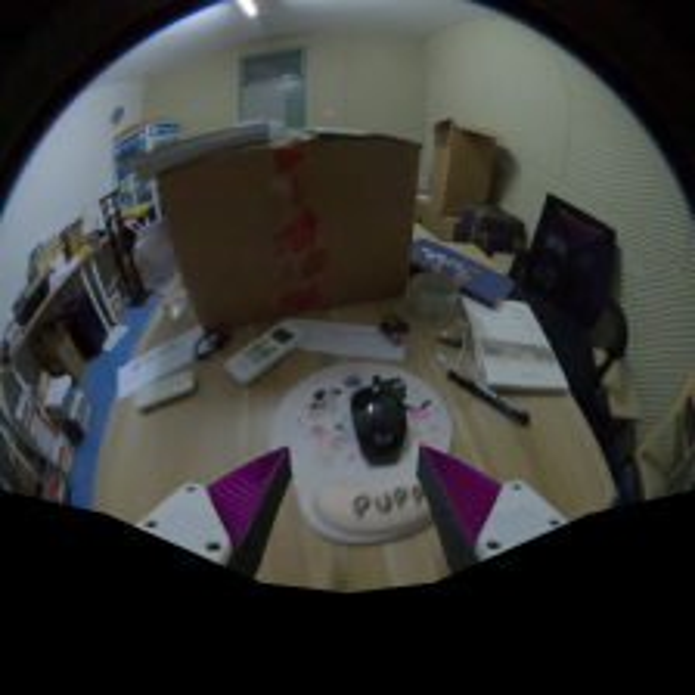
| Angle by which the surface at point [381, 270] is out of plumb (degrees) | 2 |
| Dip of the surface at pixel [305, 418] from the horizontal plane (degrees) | 1 |
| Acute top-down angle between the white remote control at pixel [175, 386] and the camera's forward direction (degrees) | 62 |
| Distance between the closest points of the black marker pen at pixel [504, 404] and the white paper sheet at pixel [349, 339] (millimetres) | 77 |
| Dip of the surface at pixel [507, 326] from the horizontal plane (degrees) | 0 |
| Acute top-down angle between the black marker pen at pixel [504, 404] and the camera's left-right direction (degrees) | 45 |
